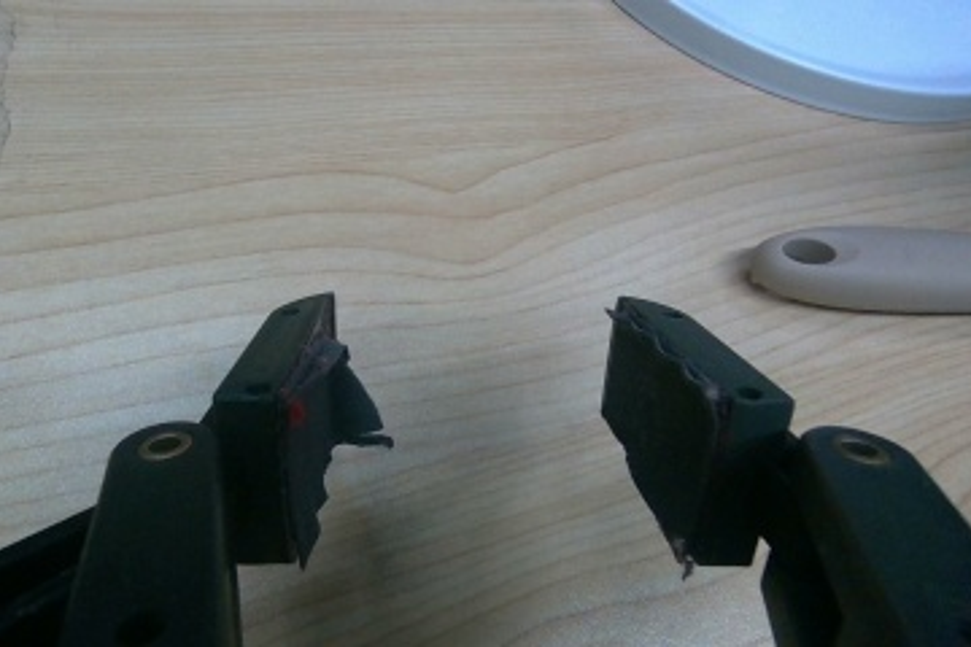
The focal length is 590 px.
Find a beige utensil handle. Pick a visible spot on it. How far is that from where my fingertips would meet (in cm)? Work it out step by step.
Where the fingertips would meet: pixel (473, 334), depth ≈ 11.2 cm
Beige utensil handle: pixel (856, 268), depth ≈ 15.0 cm
Forward = object depth − fingertip depth = 15.0 − 11.2 = 3.8 cm
Right of the fingertips ≈ 10.2 cm
Down from the fingertips ≈ -1.6 cm
Straight-line distance = √(forward² + right² + down²) = √(3.8² + 10.2² + (-1.6)²) = 11.0 cm
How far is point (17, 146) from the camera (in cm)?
15.7
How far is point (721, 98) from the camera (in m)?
0.20
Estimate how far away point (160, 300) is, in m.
0.14
